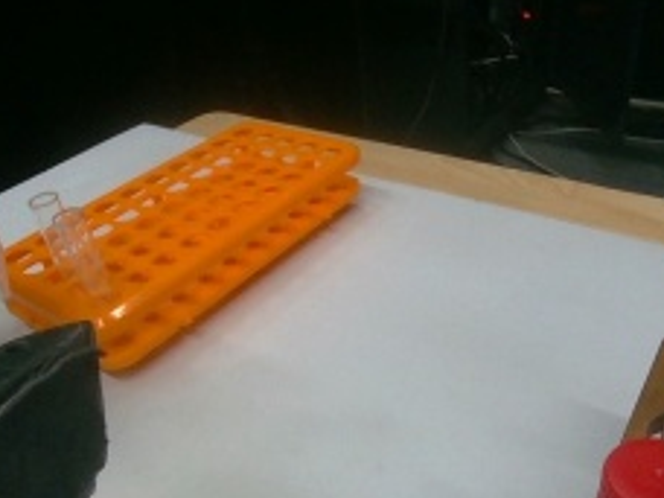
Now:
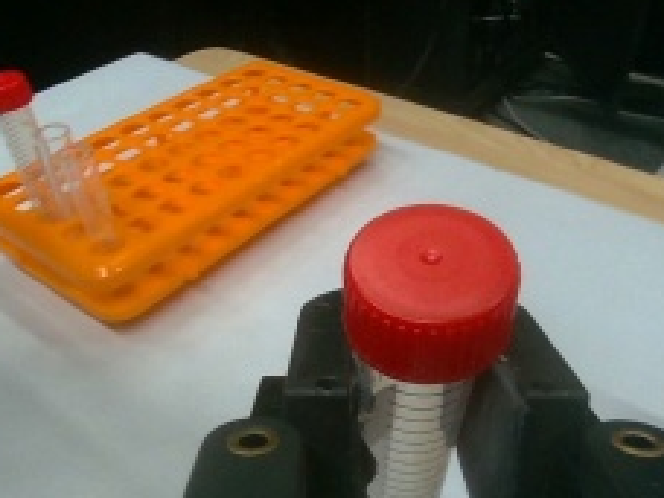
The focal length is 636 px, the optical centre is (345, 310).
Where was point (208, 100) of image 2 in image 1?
[200, 161]
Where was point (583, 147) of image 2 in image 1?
[592, 175]
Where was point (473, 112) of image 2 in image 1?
[480, 151]
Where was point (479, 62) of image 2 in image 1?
[480, 103]
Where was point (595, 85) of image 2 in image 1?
[597, 115]
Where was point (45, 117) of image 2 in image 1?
[56, 190]
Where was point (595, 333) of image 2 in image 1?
[572, 347]
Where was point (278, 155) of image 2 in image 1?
[262, 205]
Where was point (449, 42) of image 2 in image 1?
[449, 87]
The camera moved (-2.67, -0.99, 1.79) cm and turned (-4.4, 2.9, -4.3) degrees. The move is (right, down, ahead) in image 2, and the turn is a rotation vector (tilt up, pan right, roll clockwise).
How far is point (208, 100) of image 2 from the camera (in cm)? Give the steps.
In image 1: (200, 161)
Lens distortion: small
Without the rotation = (200, 161) rotated by (4.4, -2.9, 4.3) degrees = (176, 94)
Shift in x = 176 − 208 = -32 px
Pixels from centre = 176 − 345 = -169 px
Depth = (focal length × move right − pixels from centre × move ahead) / shift = (636 × (-2.67) − (-169) × 1.79) / (-32) = (-1698.12 − (-302.51)) / (-32) = -1395.61 / (-32) = 43.6 cm
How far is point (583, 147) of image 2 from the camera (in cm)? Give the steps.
In image 1: (592, 175)
Lens distortion: small
Without the rotation = (592, 175) rotated by (4.4, -2.9, 4.3) degrees = (571, 144)
Shift in x = 571 − 583 = -12 px
Pixels from centre = 571 − 345 = 226 px
Depth = (focal length × move right − pixels from centre × move ahead) / shift = (636 × (-2.67) − 226 × 1.79) / (-12) = (-1698.12 − 404.54) / (-12) = -2102.66 / (-12) = 175.2 cm
